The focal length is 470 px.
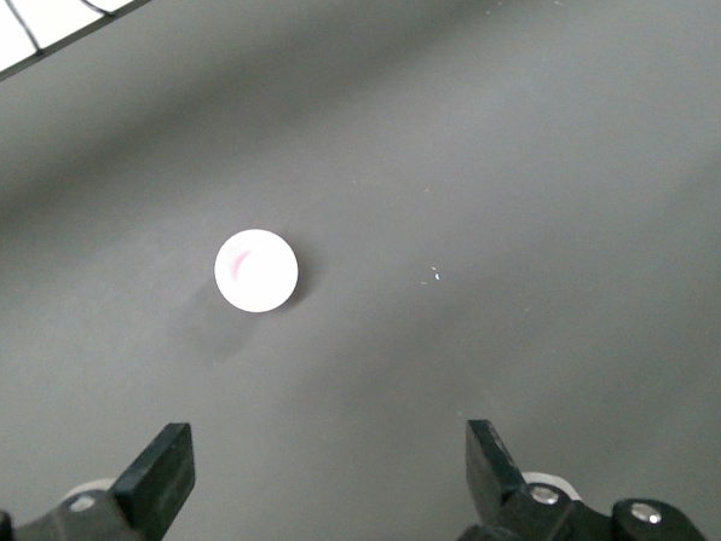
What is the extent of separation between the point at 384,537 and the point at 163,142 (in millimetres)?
512

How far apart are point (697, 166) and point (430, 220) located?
16.14 inches

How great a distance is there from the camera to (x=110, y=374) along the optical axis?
0.486 meters

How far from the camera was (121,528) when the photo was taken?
9.1 centimetres

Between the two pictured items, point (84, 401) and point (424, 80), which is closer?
point (84, 401)

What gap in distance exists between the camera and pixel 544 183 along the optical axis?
605 mm

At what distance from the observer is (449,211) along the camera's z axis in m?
0.575

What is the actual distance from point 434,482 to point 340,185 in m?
0.368

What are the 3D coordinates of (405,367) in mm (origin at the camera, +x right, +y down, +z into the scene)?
(53, 115, 554)

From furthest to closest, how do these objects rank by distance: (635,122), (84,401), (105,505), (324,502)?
(635,122), (324,502), (84,401), (105,505)

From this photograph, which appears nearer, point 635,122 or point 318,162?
point 318,162

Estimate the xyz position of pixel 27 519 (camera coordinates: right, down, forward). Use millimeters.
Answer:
(-333, 249, 462)

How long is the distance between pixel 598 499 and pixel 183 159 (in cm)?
65.9

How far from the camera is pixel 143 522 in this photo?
11.6cm

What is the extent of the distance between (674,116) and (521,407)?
1.504 feet

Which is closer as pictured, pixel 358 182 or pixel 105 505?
pixel 105 505

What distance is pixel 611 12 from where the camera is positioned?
636 mm

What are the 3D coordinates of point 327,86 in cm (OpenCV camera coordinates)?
(-3.9, -21.5, 54.9)

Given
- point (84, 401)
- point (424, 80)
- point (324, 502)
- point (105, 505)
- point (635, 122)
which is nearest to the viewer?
point (105, 505)

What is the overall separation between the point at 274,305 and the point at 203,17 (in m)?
0.339

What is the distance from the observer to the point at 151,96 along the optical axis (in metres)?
0.508

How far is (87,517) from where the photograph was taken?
0.326 feet

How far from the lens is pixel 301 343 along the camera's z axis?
1.741 feet
